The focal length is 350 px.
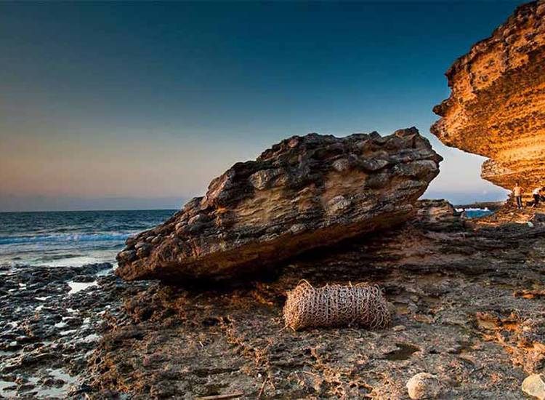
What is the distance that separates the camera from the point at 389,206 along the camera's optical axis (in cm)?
911

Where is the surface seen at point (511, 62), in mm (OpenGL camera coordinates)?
(7630, 4402, -11281)

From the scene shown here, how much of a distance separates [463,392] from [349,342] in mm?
2161

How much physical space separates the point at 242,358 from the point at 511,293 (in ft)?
20.1

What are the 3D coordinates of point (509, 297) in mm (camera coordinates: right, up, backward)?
(5173, -2115, -7695)

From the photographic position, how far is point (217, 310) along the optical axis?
29.0 feet

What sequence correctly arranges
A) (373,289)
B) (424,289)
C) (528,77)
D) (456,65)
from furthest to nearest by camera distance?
(456,65), (528,77), (424,289), (373,289)

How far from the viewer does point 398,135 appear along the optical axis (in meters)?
10.8

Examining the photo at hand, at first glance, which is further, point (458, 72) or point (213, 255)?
point (458, 72)

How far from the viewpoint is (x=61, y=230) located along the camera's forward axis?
47031 mm

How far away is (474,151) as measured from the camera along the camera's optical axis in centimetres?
1708

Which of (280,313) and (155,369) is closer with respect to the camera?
(155,369)

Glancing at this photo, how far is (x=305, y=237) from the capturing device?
9.03 meters

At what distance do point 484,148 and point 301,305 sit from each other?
1363 cm

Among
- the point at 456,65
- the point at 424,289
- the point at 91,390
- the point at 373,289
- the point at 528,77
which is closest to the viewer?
the point at 91,390

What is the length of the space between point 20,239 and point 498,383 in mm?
43546

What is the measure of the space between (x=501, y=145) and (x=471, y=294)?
32.4 feet

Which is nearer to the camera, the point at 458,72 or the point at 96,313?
the point at 96,313

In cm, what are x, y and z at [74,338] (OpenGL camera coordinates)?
(-443, -310, -790)

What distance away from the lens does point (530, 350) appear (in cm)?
546

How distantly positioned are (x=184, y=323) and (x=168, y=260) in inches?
67.4

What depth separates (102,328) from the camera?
8.55 meters

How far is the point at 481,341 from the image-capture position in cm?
604
